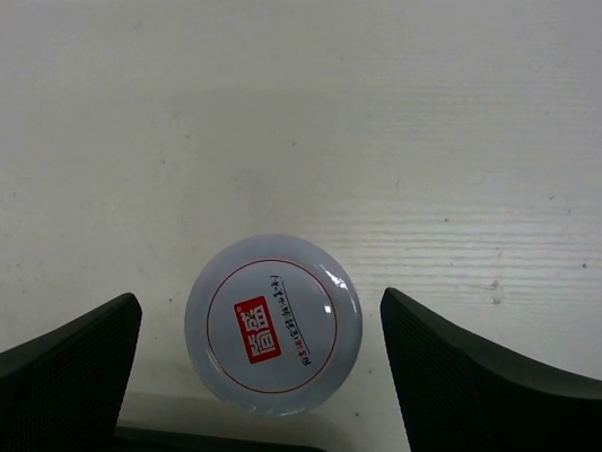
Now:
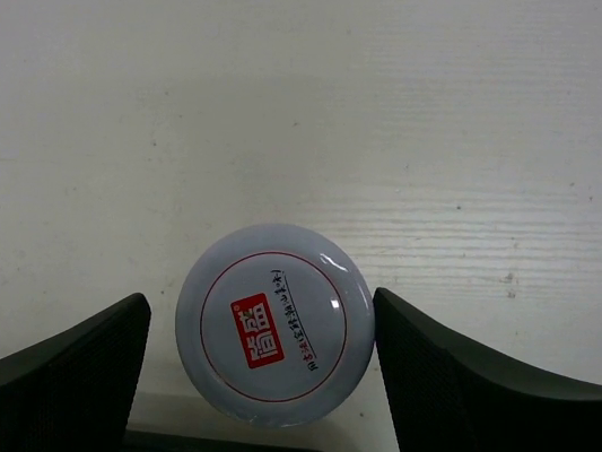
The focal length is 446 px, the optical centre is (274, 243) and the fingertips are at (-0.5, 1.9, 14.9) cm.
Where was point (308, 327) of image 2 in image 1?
[303, 326]
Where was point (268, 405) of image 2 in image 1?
[266, 396]
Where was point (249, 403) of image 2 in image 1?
[249, 395]
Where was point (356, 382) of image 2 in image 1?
[345, 376]
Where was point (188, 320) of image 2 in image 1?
[195, 321]
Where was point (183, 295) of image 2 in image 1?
[191, 300]
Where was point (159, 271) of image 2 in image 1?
[168, 281]
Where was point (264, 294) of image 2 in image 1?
[264, 297]
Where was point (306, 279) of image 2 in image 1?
[302, 284]
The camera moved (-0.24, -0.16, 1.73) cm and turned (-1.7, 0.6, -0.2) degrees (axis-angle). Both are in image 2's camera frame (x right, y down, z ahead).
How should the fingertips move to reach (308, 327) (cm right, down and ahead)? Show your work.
Same point in image 1: (303, 326)
Lens distortion: small
Without the rotation = (303, 326) rotated by (1.7, -0.6, 0.2) degrees = (298, 312)
Parallax in y = 312 - 327 = -15 px
Pixels from centre = 312 - 243 = 69 px
Depth = (focal length * move down - pixels from centre * move ahead) / parallax = (446 * (-0.16) - 69 * 1.73) / (-15) = (-71.36 - 119.37) / (-15) = -190.73 / (-15) = 12.7 cm
Right of the camera = (x - centre x) * depth / focal length = (308 - 274) * 12.7 / 446 = 1.0 cm
Down from the camera = (y - centre y) * depth / focal length = (327 - 243) * 12.7 / 446 = 2.4 cm
Offset = (right, down, depth) - fingertips = (1.0, 2.4, 12.7) - (-0.5, 1.9, 14.9) = (1.5, 0.5, -2.2) cm
Would closing now pinch that exact spot? maybe
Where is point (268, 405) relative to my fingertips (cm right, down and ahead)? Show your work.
Same point in image 1: (266, 396)
Lens distortion: small
Without the rotation = (266, 396) rotated by (1.7, -0.6, 0.2) degrees = (261, 381)
Parallax in y = 381 - 405 = -24 px
Pixels from centre = 381 - 243 = 138 px
Depth = (focal length * move down - pixels from centre * move ahead) / parallax = (446 * (-0.16) - 138 * 1.73) / (-24) = (-71.36 - 238.74) / (-24) = -310.1 / (-24) = 12.9 cm
Right of the camera = (x - centre x) * depth / focal length = (268 - 274) * 12.9 / 446 = -0.2 cm
Down from the camera = (y - centre y) * depth / focal length = (405 - 243) * 12.9 / 446 = 4.7 cm
Offset = (right, down, depth) - fingertips = (-0.2, 4.7, 12.9) - (-0.5, 1.9, 14.9) = (0.3, 2.8, -2.0) cm
Would closing now pinch that exact spot? maybe
